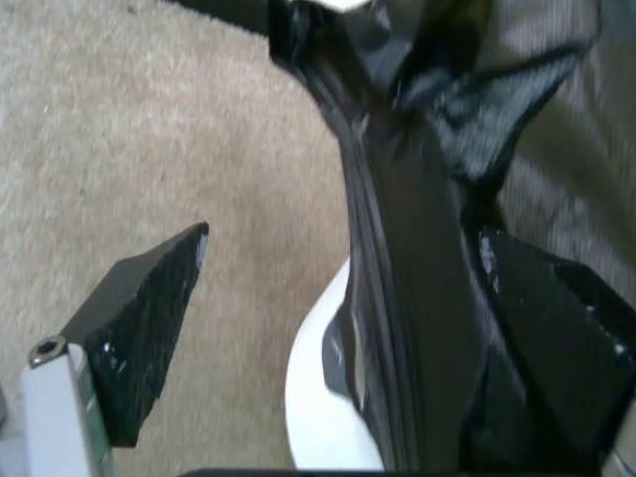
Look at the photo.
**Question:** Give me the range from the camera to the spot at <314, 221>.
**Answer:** 474 mm

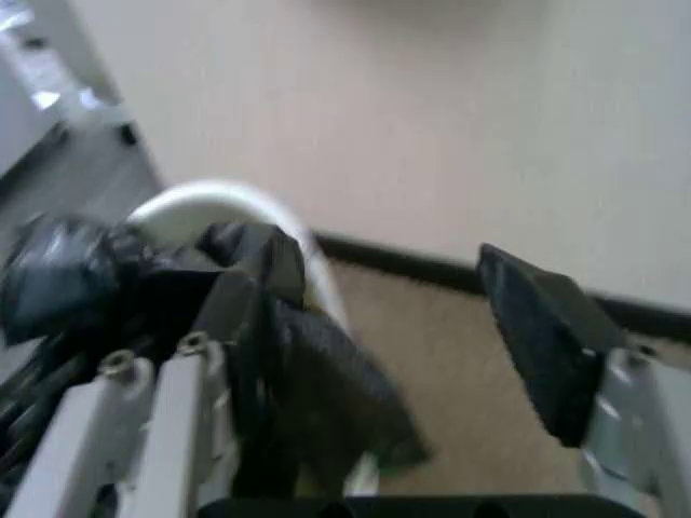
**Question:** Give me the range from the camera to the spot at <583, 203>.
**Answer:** 446 mm

